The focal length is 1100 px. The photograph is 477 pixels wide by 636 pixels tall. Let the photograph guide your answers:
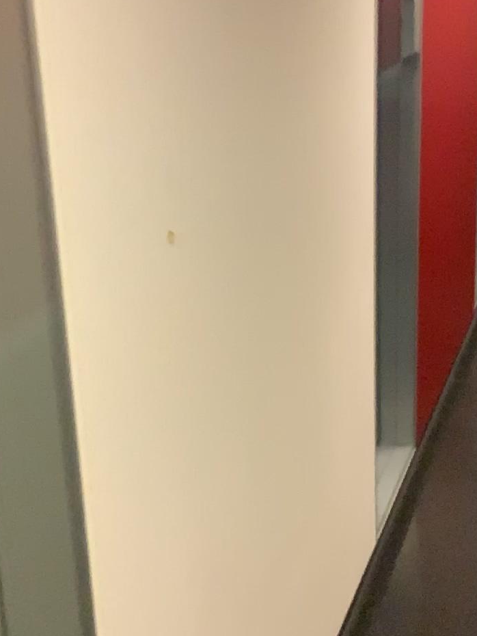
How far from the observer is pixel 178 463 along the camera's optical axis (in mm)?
1280

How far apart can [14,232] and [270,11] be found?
68 cm

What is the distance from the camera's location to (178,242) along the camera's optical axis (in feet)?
4.05

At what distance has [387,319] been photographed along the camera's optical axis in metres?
2.40

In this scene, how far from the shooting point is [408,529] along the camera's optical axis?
2611mm

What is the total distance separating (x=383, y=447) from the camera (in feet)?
8.03

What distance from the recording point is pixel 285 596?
69.4 inches

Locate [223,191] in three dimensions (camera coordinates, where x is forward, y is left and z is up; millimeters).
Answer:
(1379, 18, 159)

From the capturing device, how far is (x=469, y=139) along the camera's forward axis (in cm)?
310

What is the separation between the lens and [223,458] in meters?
1.44

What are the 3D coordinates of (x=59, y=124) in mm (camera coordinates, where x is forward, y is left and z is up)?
(942, 155, 168)

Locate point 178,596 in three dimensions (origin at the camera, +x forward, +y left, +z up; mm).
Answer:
(1315, 73, -332)

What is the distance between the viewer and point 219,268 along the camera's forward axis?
138 centimetres
